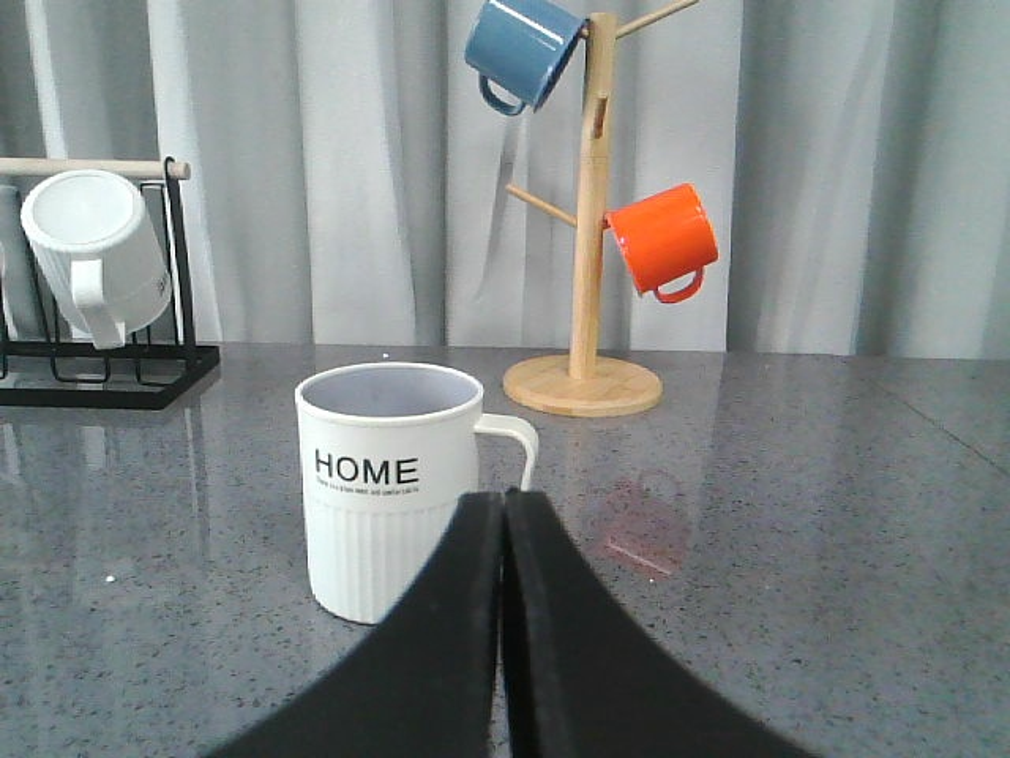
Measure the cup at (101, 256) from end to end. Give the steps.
Actual size: about 11.9 cm
Endpoints: (63, 172), (135, 329)
Apparent size = sqrt((135 - 63)^2 + (329 - 172)^2) = 173 px
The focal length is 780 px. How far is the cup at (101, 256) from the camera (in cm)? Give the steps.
Distance from the camera = focal length * actual size / apparent size = 780 * 11.9 / 173 = 53.7 cm
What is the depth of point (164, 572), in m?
0.371
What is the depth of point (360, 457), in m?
0.311
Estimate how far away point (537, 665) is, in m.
0.070
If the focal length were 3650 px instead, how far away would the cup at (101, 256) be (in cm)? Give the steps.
Distance from the camera = focal length * actual size / apparent size = 3650 * 11.9 / 173 = 251.1 cm
